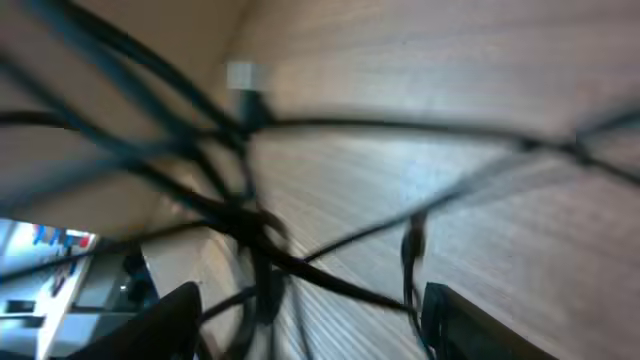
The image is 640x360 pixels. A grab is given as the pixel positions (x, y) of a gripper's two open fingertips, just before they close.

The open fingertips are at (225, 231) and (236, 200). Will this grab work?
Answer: Yes

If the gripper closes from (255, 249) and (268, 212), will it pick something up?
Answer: No

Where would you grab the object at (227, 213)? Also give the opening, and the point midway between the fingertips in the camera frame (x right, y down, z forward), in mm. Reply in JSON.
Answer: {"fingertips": [[224, 232], [236, 200]], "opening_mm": 56, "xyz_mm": [-142, 61, 533]}

